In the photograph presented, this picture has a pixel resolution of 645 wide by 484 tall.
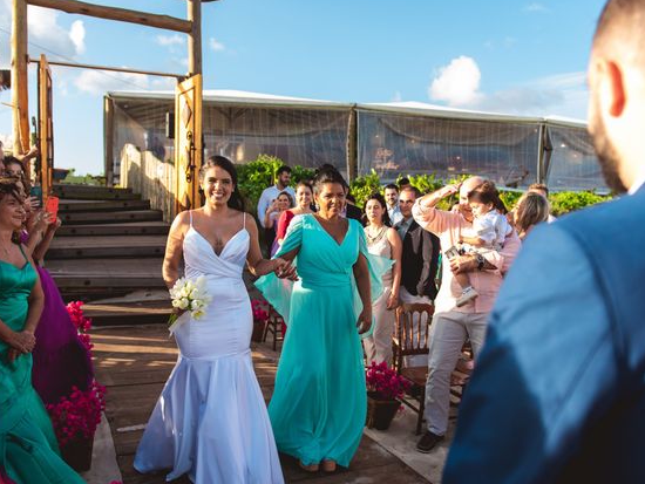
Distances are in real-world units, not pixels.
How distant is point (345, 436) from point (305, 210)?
9.78 ft

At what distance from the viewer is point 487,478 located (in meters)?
0.77

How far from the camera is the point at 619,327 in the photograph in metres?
0.69

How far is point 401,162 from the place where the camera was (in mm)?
15198

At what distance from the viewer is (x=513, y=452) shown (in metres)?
0.76

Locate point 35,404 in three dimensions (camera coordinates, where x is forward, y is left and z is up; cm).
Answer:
(346, 173, -98)

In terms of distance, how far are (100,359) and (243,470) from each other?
3.61 m

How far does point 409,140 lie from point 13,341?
1306 cm

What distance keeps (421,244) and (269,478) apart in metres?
3.32

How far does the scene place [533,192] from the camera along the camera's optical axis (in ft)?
15.3

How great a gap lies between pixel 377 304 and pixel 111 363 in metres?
2.98

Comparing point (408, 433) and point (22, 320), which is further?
point (408, 433)

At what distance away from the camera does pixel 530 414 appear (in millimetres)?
743

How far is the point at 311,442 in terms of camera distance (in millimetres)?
4069

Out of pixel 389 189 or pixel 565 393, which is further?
pixel 389 189

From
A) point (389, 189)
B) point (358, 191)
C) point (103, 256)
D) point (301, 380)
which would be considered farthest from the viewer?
point (358, 191)

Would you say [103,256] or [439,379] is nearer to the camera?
[439,379]

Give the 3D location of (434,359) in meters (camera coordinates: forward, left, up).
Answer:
(4.39, -0.87, -0.91)

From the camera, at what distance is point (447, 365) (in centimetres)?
436

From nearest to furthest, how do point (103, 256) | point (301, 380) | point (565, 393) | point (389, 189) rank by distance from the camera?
point (565, 393)
point (301, 380)
point (389, 189)
point (103, 256)

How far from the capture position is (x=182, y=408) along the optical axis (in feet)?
12.4

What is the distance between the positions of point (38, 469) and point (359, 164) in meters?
12.4

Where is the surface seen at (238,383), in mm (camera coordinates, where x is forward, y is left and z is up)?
(3703, 543, -920)
